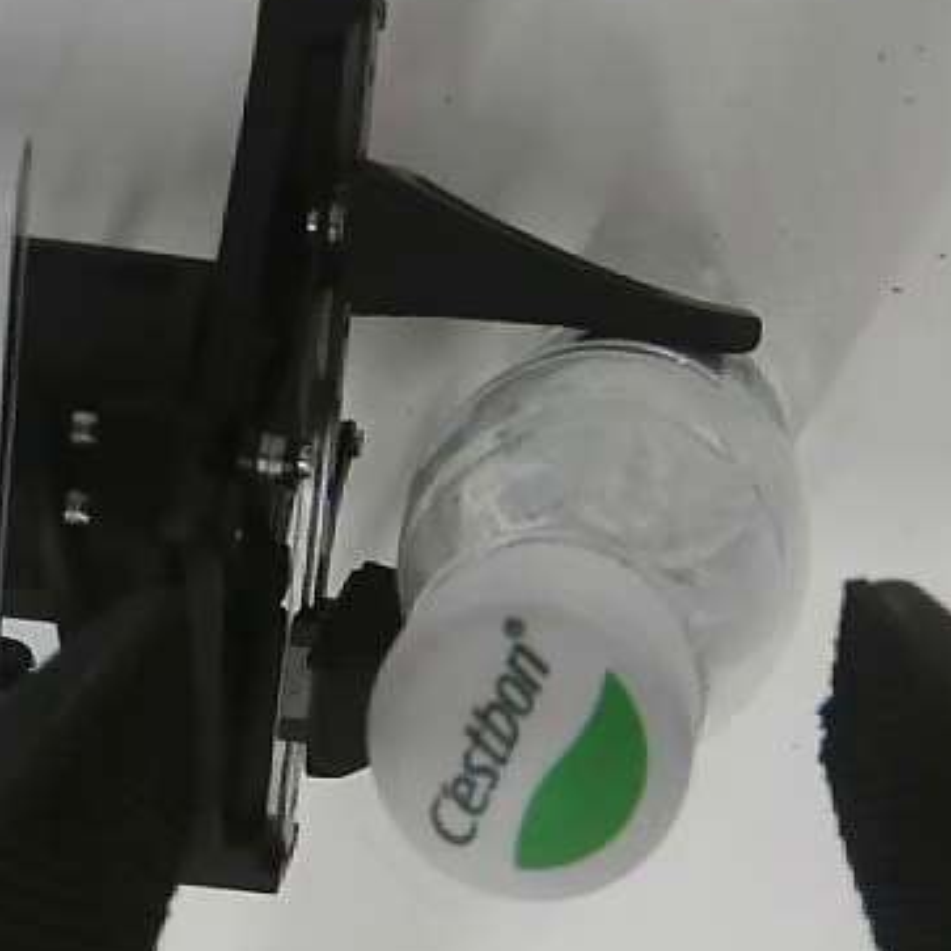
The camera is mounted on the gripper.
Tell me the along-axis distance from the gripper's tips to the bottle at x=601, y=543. about 2.1 centimetres
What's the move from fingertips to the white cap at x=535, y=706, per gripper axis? 0.2 centimetres to the right, 0.0 centimetres down and 0.3 centimetres back
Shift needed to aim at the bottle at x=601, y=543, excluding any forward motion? 1.0 centimetres to the right and 0.3 centimetres up
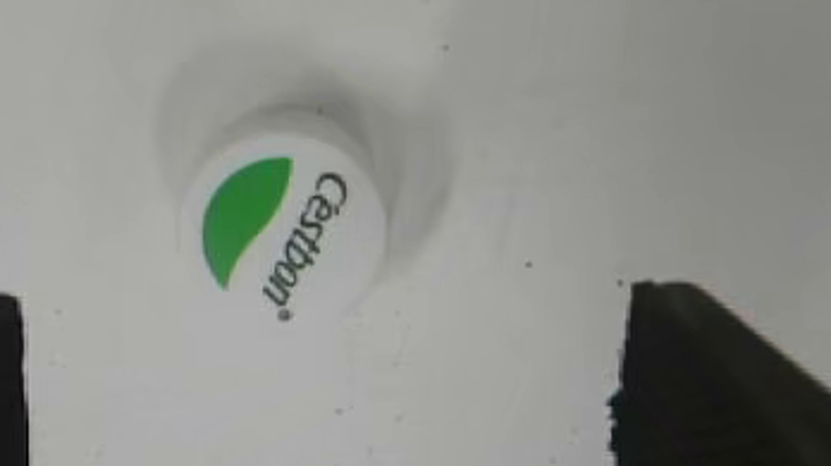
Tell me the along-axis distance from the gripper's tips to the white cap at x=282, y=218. about 4.1 centimetres
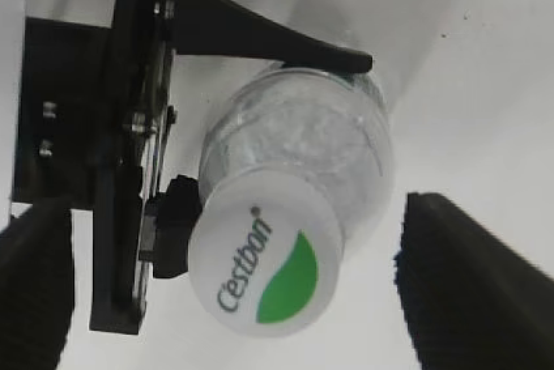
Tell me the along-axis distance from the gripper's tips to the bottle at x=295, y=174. about 1.4 centimetres
